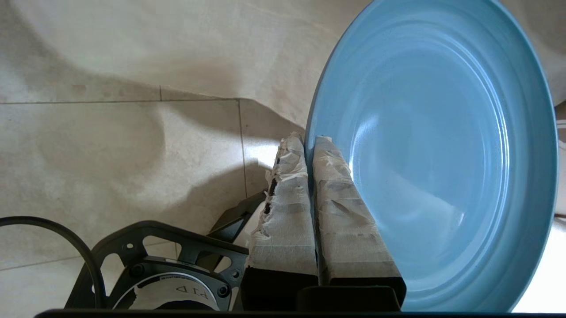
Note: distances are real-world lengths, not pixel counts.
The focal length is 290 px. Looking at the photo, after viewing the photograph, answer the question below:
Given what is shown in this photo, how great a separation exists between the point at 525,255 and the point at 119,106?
722mm

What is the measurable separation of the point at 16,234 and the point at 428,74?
786 mm

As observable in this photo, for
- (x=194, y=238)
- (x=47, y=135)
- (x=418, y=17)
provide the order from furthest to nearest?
(x=47, y=135), (x=194, y=238), (x=418, y=17)

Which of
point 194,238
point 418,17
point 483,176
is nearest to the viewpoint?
point 418,17

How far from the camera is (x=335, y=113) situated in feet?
0.506

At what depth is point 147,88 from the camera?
661mm

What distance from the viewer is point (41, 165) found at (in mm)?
596

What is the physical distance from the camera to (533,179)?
0.190 m

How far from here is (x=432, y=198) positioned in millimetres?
187

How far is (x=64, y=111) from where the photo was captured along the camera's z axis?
60.6 centimetres

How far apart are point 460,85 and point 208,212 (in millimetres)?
631

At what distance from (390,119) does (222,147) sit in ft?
1.944

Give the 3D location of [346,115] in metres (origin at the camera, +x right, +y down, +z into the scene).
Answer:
(0.035, -0.027, 0.160)

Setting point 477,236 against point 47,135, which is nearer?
point 477,236

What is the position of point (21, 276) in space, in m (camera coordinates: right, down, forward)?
(-0.544, 0.235, 0.592)

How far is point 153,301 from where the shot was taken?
227 millimetres

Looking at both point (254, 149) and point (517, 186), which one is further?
point (254, 149)

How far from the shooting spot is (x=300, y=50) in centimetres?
38.0

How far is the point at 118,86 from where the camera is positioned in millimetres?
640

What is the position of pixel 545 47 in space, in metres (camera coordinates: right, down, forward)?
(0.371, -0.164, 0.403)

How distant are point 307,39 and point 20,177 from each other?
0.639m

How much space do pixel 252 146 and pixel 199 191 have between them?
17.6cm

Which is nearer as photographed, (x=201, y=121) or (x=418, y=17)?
(x=418, y=17)
